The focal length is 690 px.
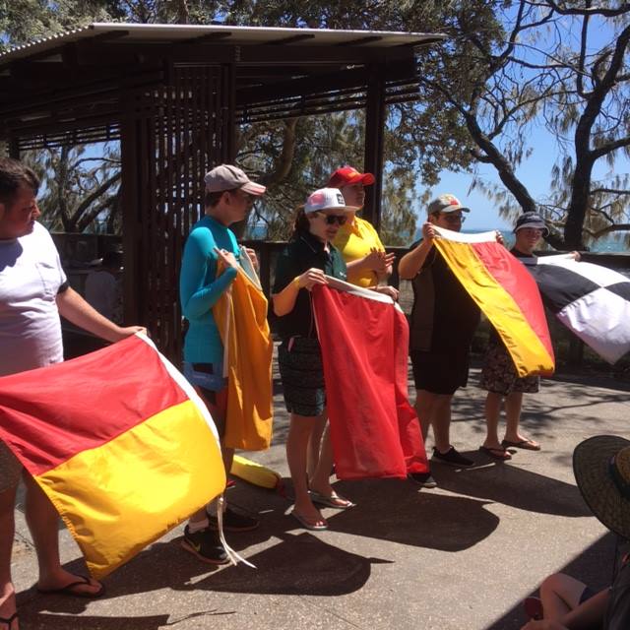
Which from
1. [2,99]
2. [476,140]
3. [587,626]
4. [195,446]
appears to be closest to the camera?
[587,626]

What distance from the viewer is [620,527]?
190cm

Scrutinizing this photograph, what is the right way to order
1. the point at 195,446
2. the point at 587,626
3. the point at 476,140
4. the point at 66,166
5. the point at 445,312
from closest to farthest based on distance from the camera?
the point at 587,626
the point at 195,446
the point at 445,312
the point at 476,140
the point at 66,166

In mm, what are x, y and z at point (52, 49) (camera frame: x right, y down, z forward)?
(-2121, -2145, 5582)

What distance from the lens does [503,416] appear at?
6.05 meters

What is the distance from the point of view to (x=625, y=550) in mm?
2139

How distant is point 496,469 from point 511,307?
122 centimetres

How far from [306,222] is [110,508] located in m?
1.82

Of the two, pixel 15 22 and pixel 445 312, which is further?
pixel 15 22

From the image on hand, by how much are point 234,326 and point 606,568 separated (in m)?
2.16

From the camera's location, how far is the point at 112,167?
21.8m

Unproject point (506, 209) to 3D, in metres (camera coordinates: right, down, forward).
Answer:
(5.02, -2.77, 18.09)

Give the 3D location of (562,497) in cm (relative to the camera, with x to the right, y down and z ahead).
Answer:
(152, 112, 424)

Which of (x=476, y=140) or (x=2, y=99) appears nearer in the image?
(x=2, y=99)

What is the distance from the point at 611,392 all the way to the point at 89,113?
6.54 meters

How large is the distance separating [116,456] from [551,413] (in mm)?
4628

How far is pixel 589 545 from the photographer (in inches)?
141

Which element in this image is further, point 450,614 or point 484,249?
point 484,249

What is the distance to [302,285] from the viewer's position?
3408mm

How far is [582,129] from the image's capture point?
37.8 ft

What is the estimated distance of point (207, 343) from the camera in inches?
131

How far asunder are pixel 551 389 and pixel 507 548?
391cm

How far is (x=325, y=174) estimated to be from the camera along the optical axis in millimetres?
17078
